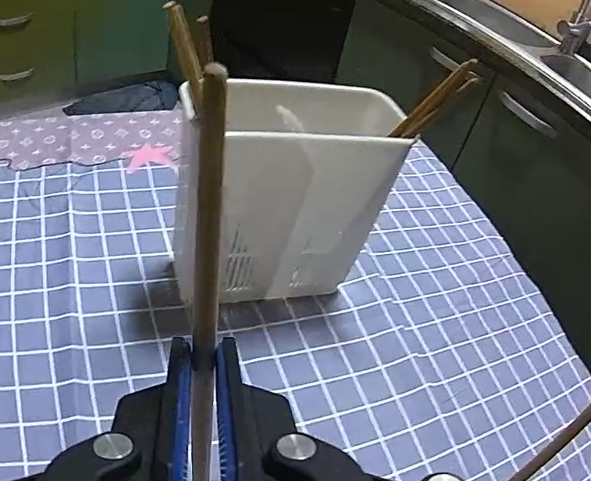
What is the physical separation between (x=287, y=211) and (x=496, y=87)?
743 millimetres

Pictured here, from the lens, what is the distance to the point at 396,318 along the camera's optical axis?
1.306ft

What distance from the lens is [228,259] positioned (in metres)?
0.323

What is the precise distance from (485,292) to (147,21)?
1.698 meters

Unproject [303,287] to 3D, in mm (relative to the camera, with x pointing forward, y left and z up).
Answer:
(377, -6, -36)

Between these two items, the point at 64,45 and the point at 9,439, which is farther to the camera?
the point at 64,45

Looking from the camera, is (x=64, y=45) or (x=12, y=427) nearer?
(x=12, y=427)

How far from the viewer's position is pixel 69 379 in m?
0.285

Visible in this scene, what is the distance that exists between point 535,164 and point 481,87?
0.186 meters

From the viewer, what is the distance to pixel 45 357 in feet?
0.952

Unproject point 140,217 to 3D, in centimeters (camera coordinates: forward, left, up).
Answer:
(40.5, 13.5, 2.0)

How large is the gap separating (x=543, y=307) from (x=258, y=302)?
30.8 cm

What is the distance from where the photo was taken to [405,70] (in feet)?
3.350

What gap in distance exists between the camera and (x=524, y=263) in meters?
0.927

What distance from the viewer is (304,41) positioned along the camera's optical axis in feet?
4.059

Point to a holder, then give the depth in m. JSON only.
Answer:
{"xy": [286, 201], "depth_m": 0.297}

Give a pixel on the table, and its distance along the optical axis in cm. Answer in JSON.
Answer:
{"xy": [17, 287], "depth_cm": 32.2}

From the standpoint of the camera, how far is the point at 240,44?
1.459 metres

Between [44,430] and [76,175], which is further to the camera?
[76,175]
